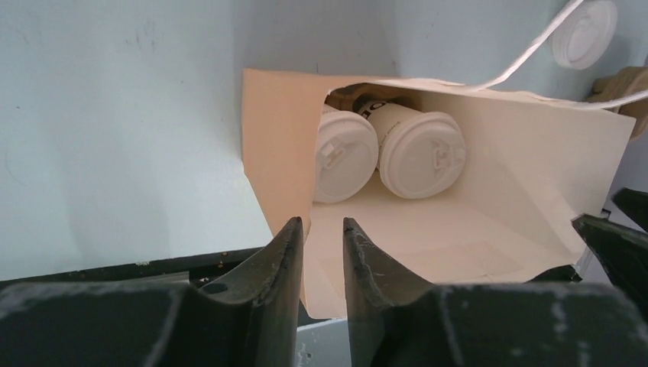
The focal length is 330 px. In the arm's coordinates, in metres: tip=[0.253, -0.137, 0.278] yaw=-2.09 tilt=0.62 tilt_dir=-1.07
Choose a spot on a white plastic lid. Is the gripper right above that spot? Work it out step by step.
White plastic lid: at (347, 139)
Spot straight below the gripper: (251, 133)
Gap right in the picture ≈ 0.070 m
Gap up in the picture ≈ 0.006 m
Picture right, in the arm's axes = (cos(yaw), sin(yaw)) = (cos(-2.09), sin(-2.09)) = (-0.496, -0.868)
Picture up, in the arm's axes = (-sin(yaw), cos(yaw)) = (0.868, -0.496)
Move = gap right × picture right + gap up × picture up = 0.070 × (-0.496, -0.868) + 0.006 × (0.868, -0.496) = (-0.030, -0.064) m
Goal = tip + move = (0.253, -0.137) + (-0.030, -0.064) = (0.223, -0.201) m
Length of the move = √((-0.030)² + (-0.064)²) = 0.071 m
Lined up (within 0.02 m)? 0.071 ≥ 0.02, so no
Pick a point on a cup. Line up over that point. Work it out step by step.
Cup: at (422, 144)
Spot straight below the gripper: (251, 133)
Gap right in the picture ≈ 0.145 m
Gap up in the picture ≈ -0.004 m
Picture right, in the arm's axes = (cos(yaw), sin(yaw)) = (cos(-2.09), sin(-2.09)) = (-0.496, -0.868)
Picture up, in the arm's axes = (-sin(yaw), cos(yaw)) = (0.868, -0.496)
Move = gap right × picture right + gap up × picture up = 0.145 × (-0.496, -0.868) + (-0.004) × (0.868, -0.496) = (-0.075, -0.124) m
Goal = tip + move = (0.253, -0.137) + (-0.075, -0.124) = (0.178, -0.261) m
Length of the move = √((-0.075)² + (-0.124)²) = 0.145 m
Already lined up (within 0.02 m)? 0.145 ≥ 0.02, so no
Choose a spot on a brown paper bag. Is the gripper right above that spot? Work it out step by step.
Brown paper bag: at (484, 233)
Spot straight below the gripper: (251, 133)
Gap right in the picture ≈ 0.178 m
Gap up in the picture ≈ -0.076 m
Picture right, in the arm's axes = (cos(yaw), sin(yaw)) = (cos(-2.09), sin(-2.09)) = (-0.496, -0.868)
Picture up, in the arm's axes = (-sin(yaw), cos(yaw)) = (0.868, -0.496)
Move = gap right × picture right + gap up × picture up = 0.178 × (-0.496, -0.868) + (-0.076) × (0.868, -0.496) = (-0.154, -0.117) m
Goal = tip + move = (0.253, -0.137) + (-0.154, -0.117) = (0.099, -0.254) m
Length of the move = √((-0.154)² + (-0.117)²) = 0.193 m
Lined up (within 0.02 m)? 0.193 ≥ 0.02, so no
